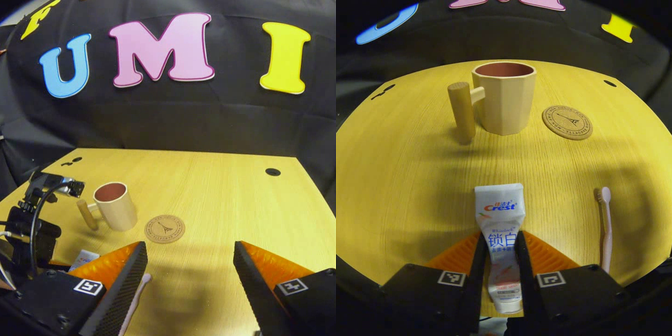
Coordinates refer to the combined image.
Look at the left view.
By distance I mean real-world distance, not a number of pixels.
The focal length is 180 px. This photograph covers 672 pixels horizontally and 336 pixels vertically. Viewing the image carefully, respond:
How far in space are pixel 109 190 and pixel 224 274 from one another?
0.297 meters

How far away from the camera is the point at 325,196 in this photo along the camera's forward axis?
569 millimetres

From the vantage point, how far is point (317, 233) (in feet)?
0.780

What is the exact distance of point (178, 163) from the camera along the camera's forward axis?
629 millimetres

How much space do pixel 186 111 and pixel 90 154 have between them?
0.508 metres

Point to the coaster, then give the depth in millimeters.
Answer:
[164,228], 351 millimeters

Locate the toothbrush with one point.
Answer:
(146,278)

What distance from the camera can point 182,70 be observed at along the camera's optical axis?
1.671 ft

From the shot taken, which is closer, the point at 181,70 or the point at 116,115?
the point at 181,70

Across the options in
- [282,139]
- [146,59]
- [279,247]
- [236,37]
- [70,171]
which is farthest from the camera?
[70,171]

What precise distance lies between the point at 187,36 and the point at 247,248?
0.630 m

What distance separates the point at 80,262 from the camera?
0.895ft

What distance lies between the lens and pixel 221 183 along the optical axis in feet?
1.571

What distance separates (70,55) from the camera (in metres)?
0.508

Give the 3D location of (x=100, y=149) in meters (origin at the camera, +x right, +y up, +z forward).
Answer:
(-0.339, 0.100, 0.837)

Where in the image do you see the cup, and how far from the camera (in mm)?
[116,205], 333 mm

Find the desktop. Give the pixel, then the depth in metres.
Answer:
[272, 228], 0.294 metres

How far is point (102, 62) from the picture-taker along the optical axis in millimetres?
529

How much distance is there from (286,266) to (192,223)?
0.936 ft

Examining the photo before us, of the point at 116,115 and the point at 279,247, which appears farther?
the point at 116,115

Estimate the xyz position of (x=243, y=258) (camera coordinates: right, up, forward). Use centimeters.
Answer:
(5.3, -7.5, 10.5)
